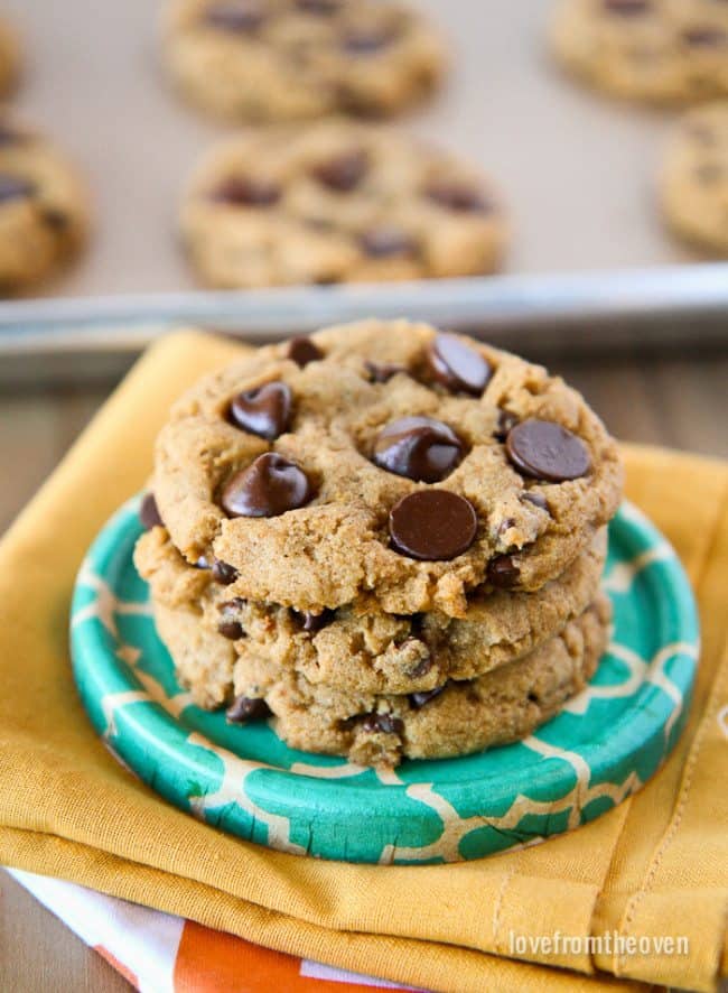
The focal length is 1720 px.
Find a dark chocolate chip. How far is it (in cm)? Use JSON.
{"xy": [267, 488], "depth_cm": 25.7}
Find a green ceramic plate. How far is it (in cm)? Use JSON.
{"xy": [417, 790], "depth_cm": 25.4}
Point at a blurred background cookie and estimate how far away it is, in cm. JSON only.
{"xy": [337, 210], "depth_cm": 44.3}
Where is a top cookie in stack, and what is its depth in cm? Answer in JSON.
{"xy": [382, 539], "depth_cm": 25.4}
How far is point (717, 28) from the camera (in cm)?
52.6
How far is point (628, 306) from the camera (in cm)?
40.7
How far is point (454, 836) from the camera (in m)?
0.253
